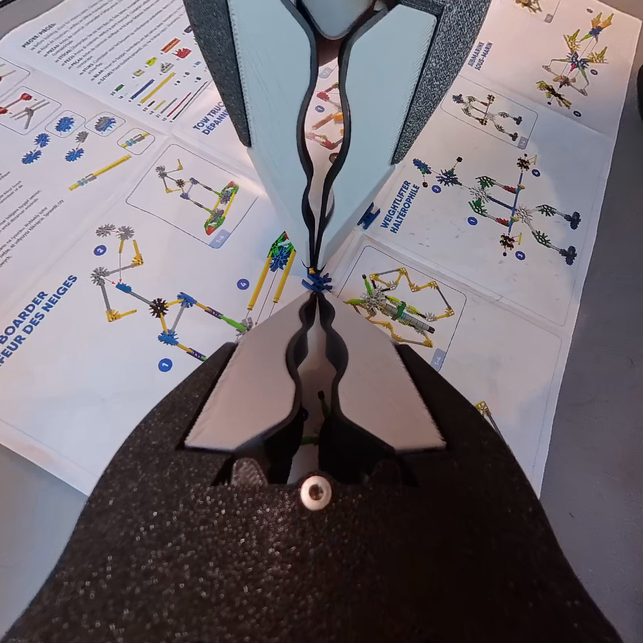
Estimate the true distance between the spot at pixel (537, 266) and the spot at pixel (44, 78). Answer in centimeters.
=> 35.7 centimetres
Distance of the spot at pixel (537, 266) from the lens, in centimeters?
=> 18.0 centimetres
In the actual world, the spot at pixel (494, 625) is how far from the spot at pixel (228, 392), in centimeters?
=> 6.9 centimetres
